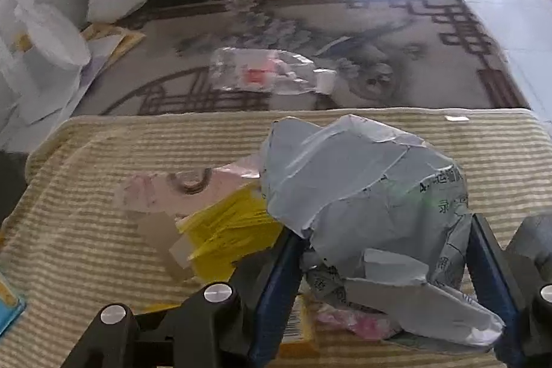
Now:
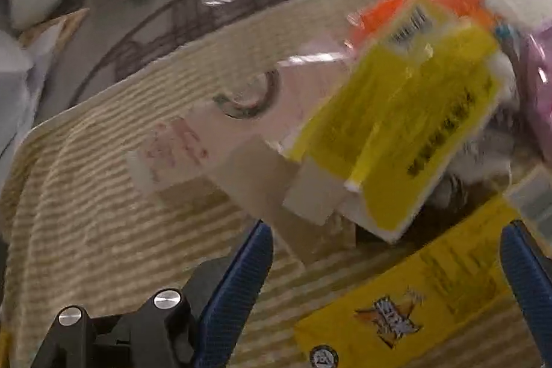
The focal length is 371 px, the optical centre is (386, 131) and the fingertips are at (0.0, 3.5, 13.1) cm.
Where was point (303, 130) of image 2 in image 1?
[190, 218]
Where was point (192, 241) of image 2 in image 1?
[134, 251]
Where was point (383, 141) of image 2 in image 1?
[213, 243]
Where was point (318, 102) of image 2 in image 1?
[207, 205]
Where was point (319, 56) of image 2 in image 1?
[242, 170]
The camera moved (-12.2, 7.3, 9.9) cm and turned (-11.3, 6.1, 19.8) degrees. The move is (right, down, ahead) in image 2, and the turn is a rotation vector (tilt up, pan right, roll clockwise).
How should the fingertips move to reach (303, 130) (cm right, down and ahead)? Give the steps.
In image 1: (190, 218)
Lens distortion: too large to triangulate
Depth ≈ 15.8 cm
Right of the camera = (x - centre x) · depth / focal length = (303 - 386) · 15.8 / 371 = -3.5 cm
Down from the camera = (y - centre y) · depth / focal length = (130 - 131) · 15.8 / 371 = 0.0 cm
Offset = (right, down, depth) - fingertips = (-3.5, 0.0, 15.8) - (0.0, 3.5, 13.1) = (-3.5, -3.5, 2.7) cm
Would closing now pinch that exact spot? no
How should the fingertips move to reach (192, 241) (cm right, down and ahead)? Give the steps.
In image 1: (134, 251)
Lens distortion: too large to triangulate
Depth ≈ 20.5 cm
Right of the camera ≈ -12.3 cm
Down from the camera ≈ 7.0 cm
Offset = (right, down, depth) - fingertips = (-12.3, 7.0, 20.5) - (0.0, 3.5, 13.1) = (-12.3, 3.5, 7.4) cm
Would closing now pinch that exact spot? no
